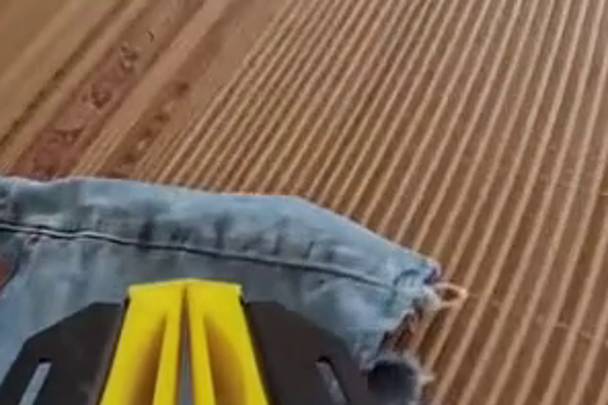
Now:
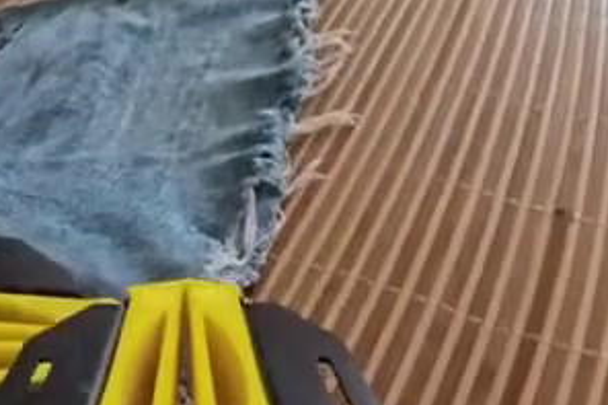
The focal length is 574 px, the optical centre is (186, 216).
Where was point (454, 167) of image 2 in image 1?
out of view
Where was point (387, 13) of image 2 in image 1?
[514, 185]
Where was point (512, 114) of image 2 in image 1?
out of view
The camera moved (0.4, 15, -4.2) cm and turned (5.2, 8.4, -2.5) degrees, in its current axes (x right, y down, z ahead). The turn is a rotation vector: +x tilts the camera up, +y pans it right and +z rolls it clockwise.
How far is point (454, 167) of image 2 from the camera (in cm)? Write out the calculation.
Match in image 1: out of view, so can't triangulate
Depth by eye ≈ 25.2 cm
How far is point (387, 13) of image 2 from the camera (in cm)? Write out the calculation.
Match in image 1: (514, 185)
Lens distortion: too large to triangulate
Depth by eye ≈ 35.2 cm
